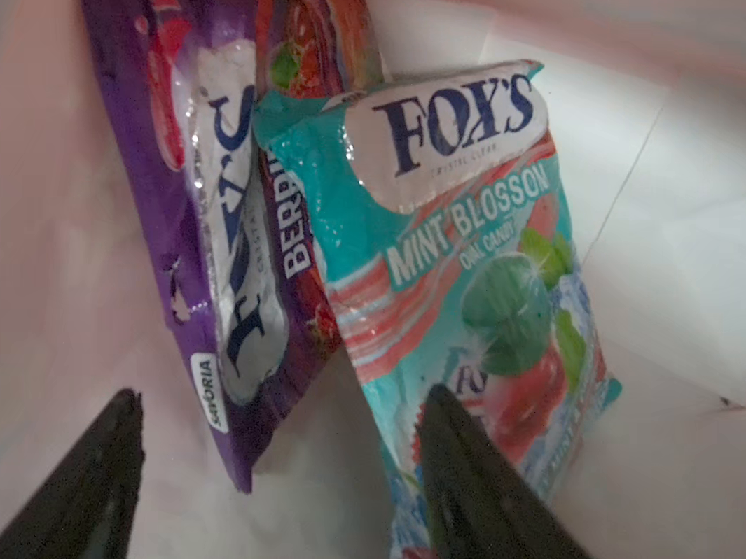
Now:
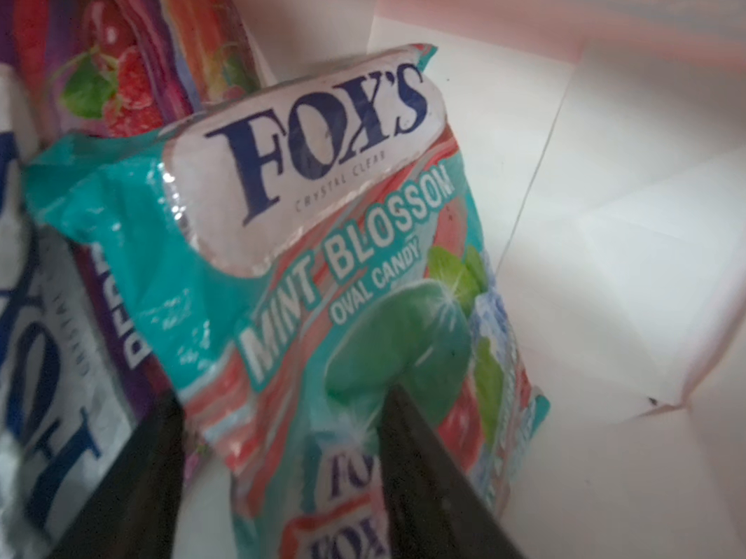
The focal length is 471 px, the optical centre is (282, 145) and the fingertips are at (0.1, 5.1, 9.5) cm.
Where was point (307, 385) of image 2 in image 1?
[447, 307]
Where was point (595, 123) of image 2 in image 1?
[687, 141]
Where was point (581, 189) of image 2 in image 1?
[668, 200]
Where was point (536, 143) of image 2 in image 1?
[629, 154]
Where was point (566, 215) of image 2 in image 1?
[652, 222]
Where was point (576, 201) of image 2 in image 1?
[663, 209]
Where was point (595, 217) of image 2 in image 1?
[681, 225]
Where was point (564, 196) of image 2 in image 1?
[652, 204]
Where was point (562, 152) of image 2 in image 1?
[653, 164]
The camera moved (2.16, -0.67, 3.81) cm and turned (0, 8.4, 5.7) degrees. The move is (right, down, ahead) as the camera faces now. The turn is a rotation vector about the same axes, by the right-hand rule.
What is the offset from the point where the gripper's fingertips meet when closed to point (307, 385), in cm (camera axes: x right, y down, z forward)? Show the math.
In image 1: (447, 307)
Lens distortion: small
Corrected for the turn = (447, 307) rotated by (0, -8.4, -5.7) degrees = (387, 287)
Disparity in y = 287 - 385 = -98 px
Pixels from centre = 287 - 145 = 142 px
Depth = (focal length · move down - pixels from centre · move ahead) / disparity = (471 · (-0.67) - 142 · 3.81) / (-98) = (-315.57 - 541.02) / (-98) = -856.59 / (-98) = 8.7 cm
Right of the camera ≈ 0.5 cm
Down from the camera ≈ 4.2 cm
From the fingertips = (right, down, depth) - fingertips = (0.5, 4.2, 8.7) - (0.1, 5.1, 9.5) = (0.4, -0.9, -0.8) cm
Between the fingers? maybe
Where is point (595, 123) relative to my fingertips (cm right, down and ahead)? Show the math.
In image 1: (687, 141)
Lens distortion: small, but non-square pixels can throw off triangulation
Depth by eye ≈ 15.0 cm
Right of the camera = (x - centre x) · depth / focal length = (595 - 282) · 15.0 / 471 = 10.0 cm
Down from the camera = (y - centre y) · depth / focal length = (123 - 145) · 15.0 / 471 = -0.7 cm
From the fingertips = (right, down, depth) - fingertips = (10.0, -0.7, 15.0) - (0.1, 5.1, 9.5) = (9.9, -5.8, 5.5) cm
Between the fingers? no
